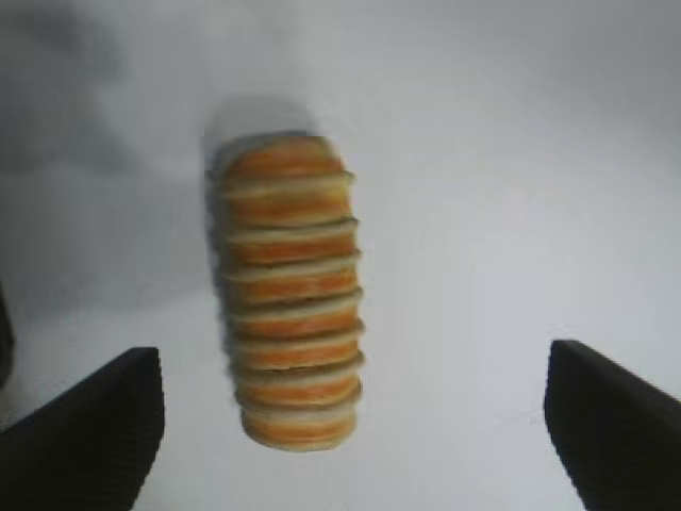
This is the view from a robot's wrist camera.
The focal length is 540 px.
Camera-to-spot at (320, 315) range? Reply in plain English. It's 225mm away.
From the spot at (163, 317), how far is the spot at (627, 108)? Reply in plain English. The distance is about 218mm.
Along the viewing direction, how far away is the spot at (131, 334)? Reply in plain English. About 240mm.
